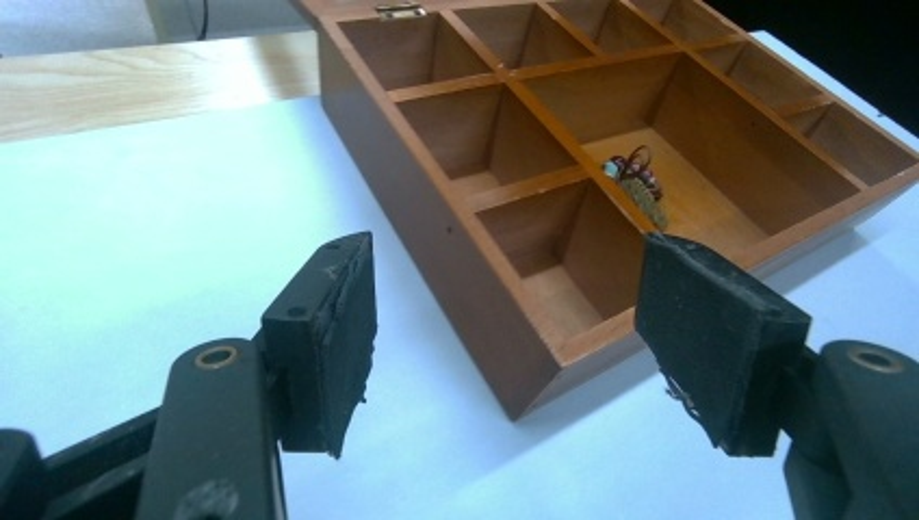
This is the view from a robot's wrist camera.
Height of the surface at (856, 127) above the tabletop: 1.8 in
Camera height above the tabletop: 6.7 in
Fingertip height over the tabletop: 3.3 in
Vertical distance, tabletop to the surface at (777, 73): 1.8 in
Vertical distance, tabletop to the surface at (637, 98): 1.0 in
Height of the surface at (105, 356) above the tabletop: 0.0 in
